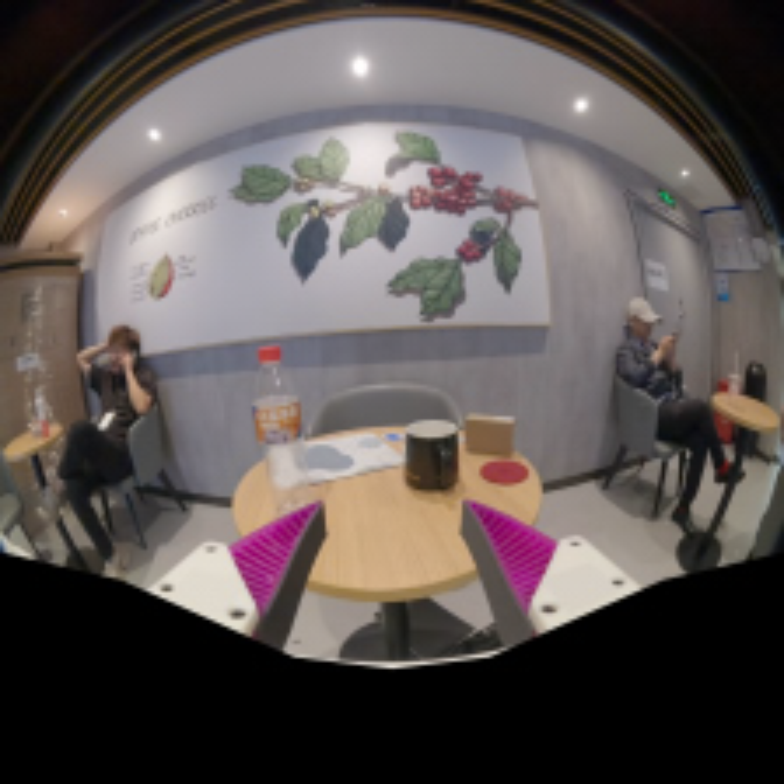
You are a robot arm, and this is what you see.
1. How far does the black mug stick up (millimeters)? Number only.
97
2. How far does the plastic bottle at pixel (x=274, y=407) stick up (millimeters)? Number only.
242
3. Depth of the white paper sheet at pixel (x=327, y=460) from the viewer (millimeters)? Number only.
632
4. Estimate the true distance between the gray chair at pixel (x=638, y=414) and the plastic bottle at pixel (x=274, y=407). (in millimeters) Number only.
1712
